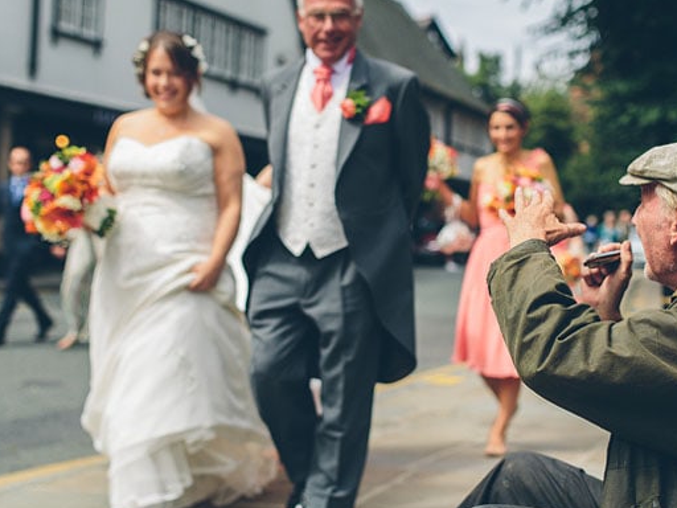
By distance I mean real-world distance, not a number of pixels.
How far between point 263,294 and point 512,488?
6.78 ft

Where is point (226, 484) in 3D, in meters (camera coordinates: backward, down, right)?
(-4.87, 1.07, -0.52)

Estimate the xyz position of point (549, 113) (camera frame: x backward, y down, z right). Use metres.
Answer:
(-61.36, -8.35, 12.50)

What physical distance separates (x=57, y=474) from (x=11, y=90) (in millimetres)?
16435

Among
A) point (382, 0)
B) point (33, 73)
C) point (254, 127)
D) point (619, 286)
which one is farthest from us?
point (382, 0)

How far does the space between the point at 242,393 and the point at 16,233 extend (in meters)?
6.53

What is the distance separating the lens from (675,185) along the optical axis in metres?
2.14

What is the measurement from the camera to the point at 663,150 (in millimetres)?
2186

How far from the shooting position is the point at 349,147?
4322 mm

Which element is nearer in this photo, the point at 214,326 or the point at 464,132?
the point at 214,326

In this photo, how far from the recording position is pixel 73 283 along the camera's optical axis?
419 inches

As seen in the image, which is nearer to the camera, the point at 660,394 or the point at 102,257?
the point at 660,394

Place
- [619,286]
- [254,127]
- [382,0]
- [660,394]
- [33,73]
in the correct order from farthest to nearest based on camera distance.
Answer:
[382,0]
[254,127]
[33,73]
[619,286]
[660,394]

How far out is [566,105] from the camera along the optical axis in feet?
203

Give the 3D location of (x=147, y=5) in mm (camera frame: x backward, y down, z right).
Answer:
(-24283, -5737, -4415)

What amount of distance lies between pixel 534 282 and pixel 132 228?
9.60 ft

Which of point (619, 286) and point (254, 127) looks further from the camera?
point (254, 127)

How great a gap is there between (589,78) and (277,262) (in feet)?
64.9

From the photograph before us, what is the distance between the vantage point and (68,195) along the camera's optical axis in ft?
15.6

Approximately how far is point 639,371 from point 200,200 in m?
3.16

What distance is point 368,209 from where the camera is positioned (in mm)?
4356

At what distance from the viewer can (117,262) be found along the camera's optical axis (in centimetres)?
474

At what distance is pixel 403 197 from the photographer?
4.58 m
